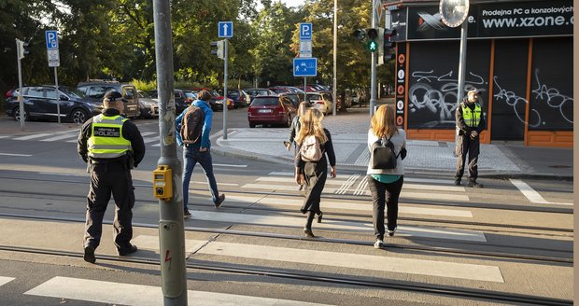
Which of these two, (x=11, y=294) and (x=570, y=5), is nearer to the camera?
(x=11, y=294)

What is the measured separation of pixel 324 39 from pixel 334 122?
1006cm

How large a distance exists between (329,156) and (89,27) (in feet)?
89.9

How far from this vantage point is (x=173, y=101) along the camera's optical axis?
4.00 metres

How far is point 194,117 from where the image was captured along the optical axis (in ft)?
25.2

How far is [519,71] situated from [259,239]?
13.2 m

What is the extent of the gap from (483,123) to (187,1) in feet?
112

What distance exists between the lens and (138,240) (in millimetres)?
6469

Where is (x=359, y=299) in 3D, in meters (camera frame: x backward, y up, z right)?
(-4.75, -1.26, 0.60)

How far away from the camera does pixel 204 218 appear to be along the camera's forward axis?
7516 millimetres

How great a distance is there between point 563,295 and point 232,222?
4.00 m

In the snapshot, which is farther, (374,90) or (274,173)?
(374,90)

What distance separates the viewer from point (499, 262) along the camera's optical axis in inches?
229

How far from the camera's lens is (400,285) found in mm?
5074

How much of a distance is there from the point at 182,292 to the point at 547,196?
7.75 meters

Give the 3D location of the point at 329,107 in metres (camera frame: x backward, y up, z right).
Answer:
(-33.12, 2.70, 2.37)

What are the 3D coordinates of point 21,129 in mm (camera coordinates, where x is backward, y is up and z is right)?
(-19438, 834, -9366)

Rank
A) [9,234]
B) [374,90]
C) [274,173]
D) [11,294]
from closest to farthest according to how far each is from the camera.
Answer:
[11,294] → [9,234] → [274,173] → [374,90]

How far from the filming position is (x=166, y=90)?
3896 millimetres

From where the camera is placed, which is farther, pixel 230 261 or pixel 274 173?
pixel 274 173

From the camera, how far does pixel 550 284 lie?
515cm

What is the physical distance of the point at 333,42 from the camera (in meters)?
33.9

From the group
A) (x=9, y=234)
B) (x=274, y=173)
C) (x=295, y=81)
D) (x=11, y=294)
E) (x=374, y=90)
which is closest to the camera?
(x=11, y=294)
